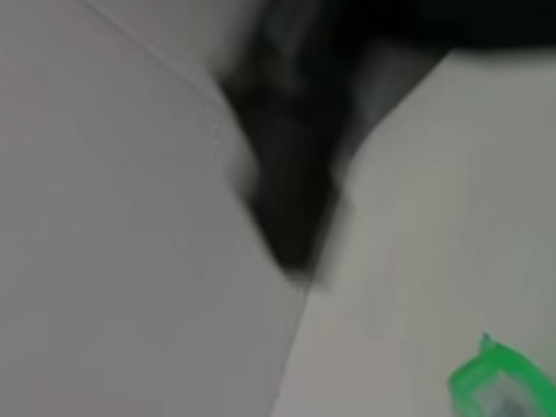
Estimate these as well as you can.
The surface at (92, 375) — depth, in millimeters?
around 630 mm
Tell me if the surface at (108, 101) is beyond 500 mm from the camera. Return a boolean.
true
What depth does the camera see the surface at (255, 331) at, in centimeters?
around 73.6 cm
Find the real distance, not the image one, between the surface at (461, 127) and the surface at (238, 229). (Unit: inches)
around 6.9 in
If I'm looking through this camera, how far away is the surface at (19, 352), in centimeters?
around 60.8 cm
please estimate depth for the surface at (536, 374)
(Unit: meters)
around 0.424 m
